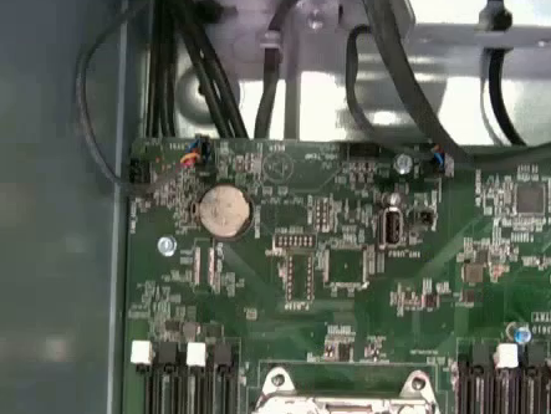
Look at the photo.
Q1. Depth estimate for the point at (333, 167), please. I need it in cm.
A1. 19.4 cm

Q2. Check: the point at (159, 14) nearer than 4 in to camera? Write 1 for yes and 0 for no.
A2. 0

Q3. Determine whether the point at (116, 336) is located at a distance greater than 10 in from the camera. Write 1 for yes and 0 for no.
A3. 0

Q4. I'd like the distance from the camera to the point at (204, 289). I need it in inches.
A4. 7.6 in

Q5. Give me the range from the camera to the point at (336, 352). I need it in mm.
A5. 187 mm

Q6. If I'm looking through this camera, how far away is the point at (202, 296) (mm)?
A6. 193 mm

